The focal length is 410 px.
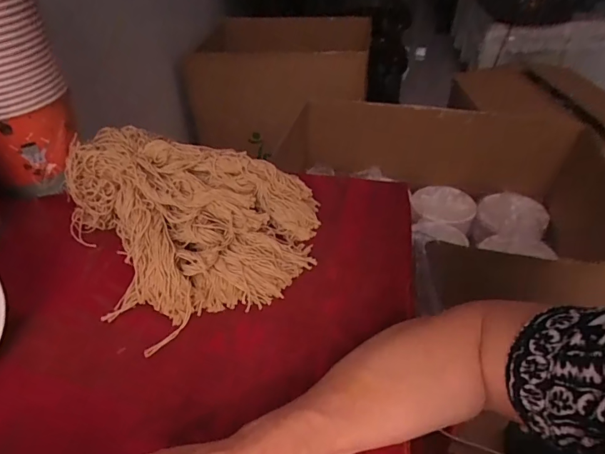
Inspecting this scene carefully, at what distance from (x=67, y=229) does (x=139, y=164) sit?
137 millimetres

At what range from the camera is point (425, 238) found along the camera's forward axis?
0.718 metres

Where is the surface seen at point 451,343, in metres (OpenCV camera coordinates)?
(0.113, 0.089, 0.326)

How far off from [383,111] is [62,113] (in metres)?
0.788

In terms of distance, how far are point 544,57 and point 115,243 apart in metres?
2.567

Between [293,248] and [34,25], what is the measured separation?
1.367 ft

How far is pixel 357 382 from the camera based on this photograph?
30.6cm

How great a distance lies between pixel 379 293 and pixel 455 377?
15.4 centimetres

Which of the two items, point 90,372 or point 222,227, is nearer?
point 90,372

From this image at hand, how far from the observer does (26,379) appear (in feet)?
1.183

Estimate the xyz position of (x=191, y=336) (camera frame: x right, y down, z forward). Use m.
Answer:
(-0.111, 0.109, 0.404)

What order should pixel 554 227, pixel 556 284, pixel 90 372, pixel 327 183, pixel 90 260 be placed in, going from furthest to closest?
pixel 554 227, pixel 556 284, pixel 327 183, pixel 90 260, pixel 90 372

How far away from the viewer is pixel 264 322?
0.419 metres

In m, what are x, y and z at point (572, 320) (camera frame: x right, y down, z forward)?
(0.177, 0.061, 0.290)

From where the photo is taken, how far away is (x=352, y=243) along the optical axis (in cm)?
50.7

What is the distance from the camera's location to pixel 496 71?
1816 mm

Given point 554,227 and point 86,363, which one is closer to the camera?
point 86,363

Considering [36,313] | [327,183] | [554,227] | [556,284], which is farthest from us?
[554,227]

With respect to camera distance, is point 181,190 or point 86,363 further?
point 181,190

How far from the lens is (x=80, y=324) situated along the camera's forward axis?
41.7 centimetres

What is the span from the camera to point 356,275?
474mm

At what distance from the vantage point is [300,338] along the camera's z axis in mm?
408

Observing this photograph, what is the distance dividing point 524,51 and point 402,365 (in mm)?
2472
